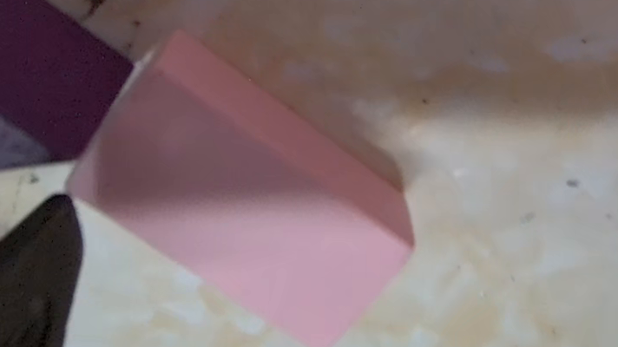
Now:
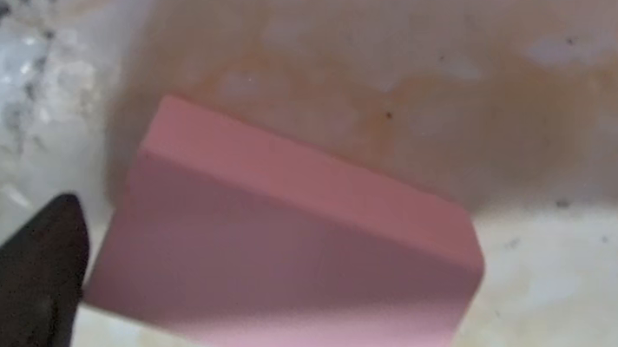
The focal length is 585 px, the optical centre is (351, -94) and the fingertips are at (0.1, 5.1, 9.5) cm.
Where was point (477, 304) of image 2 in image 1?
[492, 269]
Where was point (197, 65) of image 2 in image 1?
[261, 52]
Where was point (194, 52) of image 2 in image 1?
[259, 41]
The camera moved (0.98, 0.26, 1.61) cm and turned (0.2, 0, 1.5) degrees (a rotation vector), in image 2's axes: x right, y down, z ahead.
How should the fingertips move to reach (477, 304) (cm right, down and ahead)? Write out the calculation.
Same point in image 1: (492, 269)
Lens distortion: small
Corrected for the turn = (492, 269) rotated by (-0.2, 0, -1.5) degrees = (502, 268)
Parallax in y = 268 - 304 = -36 px
Pixels from centre = 268 - (-94) = 362 px
Depth = (focal length · move down - pixels from centre · move ahead) / parallax = (585 · 0.26 - 362 · 1.61) / (-36) = (152.1 - 582.82) / (-36) = -430.72 / (-36) = 12.0 cm
Right of the camera ≈ 2.6 cm
Down from the camera ≈ 7.6 cm
From the fingertips = (right, down, depth) - fingertips = (2.6, 7.6, 12.0) - (0.1, 5.1, 9.5) = (2.5, 2.5, 2.5) cm
Between the fingers? no
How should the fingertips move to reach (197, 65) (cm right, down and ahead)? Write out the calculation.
Same point in image 1: (261, 52)
Lens distortion: small
Corrected for the turn = (261, 52) rotated by (-0.2, 0, -1.5) degrees = (265, 56)
Parallax in x = 265 - 197 = 68 px
Pixels from centre = 265 - 351 = -86 px
Depth = (focal length · move right - pixels from centre · move ahead) / parallax = (585 · 0.98 - (-86) · 1.61) / 68 = (573.3 - (-138.46)) / 68 = 711.76 / 68 = 10.5 cm
Right of the camera ≈ -2.8 cm
Down from the camera ≈ 2.7 cm
From the fingertips = (right, down, depth) - fingertips = (-2.8, 2.7, 10.5) - (0.1, 5.1, 9.5) = (-2.9, -2.4, 1.0) cm
Between the fingers? no
